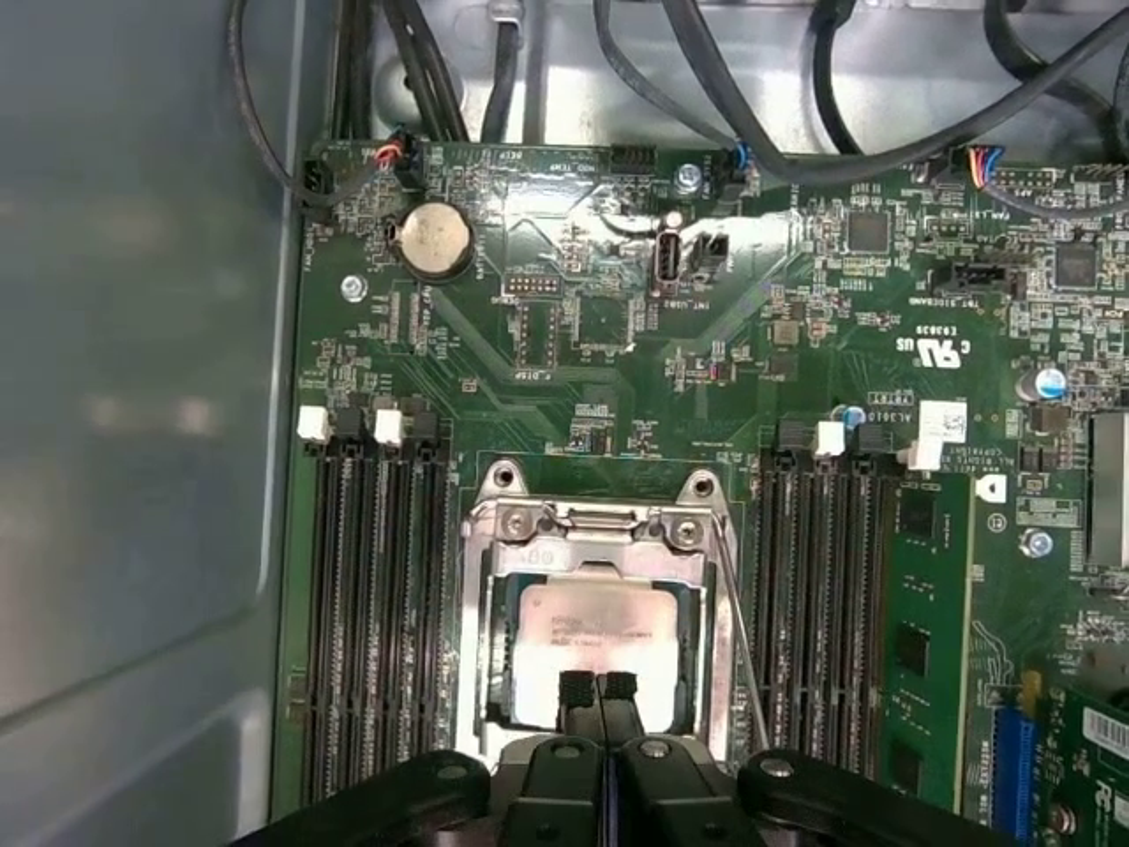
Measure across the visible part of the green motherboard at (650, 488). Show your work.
Real size: about 22.4 cm
Endpoints: (289, 475), (1090, 504)
Size in the image = sqrt((1090 - 289)^2 + (504 - 475)^2) = 802 px
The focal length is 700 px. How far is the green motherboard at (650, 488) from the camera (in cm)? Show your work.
Depth = focal length * real size / size in the image = 700 * 22.4 / 802 = 19.6 cm
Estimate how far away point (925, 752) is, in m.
0.168
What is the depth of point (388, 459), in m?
0.193
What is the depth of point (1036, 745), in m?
0.179
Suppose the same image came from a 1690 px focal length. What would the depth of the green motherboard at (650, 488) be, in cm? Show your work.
Depth = focal length * real size / size in the image = 1690 * 22.4 / 802 = 47.2 cm
